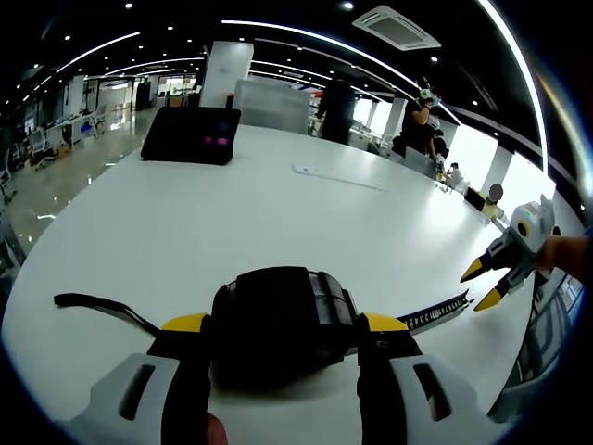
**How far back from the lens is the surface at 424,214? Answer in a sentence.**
Looking through the camera, the surface at 424,214 is about 0.48 m away.

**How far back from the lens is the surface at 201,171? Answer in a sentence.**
Looking through the camera, the surface at 201,171 is about 0.36 m away.

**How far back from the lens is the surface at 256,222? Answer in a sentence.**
Looking through the camera, the surface at 256,222 is about 0.27 m away.

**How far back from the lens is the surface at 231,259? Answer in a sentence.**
Looking through the camera, the surface at 231,259 is about 0.20 m away.

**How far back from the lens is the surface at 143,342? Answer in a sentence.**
Looking through the camera, the surface at 143,342 is about 0.10 m away.

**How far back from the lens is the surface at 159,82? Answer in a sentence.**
Looking through the camera, the surface at 159,82 is about 3.34 m away.

